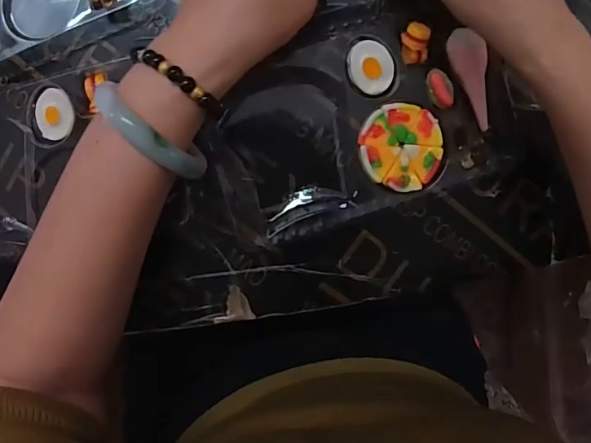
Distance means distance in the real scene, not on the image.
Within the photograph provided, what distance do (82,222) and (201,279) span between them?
13.3cm

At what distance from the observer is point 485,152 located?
1.063 ft

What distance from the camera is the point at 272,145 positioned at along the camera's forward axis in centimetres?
32.5

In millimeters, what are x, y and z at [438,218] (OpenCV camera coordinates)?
(99, -2, 339)

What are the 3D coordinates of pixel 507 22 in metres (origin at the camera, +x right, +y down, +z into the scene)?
(0.103, -0.097, 0.214)

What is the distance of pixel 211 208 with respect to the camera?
0.330m

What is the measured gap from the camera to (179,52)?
22.4 cm

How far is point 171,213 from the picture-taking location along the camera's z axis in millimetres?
331

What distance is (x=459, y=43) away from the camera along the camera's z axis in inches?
11.92

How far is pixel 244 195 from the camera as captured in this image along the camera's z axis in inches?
12.93

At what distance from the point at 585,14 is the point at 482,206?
6.98 inches

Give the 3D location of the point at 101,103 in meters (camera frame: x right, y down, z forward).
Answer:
(-0.093, -0.057, 0.224)

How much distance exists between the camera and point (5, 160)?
0.320 m

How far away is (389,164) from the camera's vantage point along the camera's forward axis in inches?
12.27
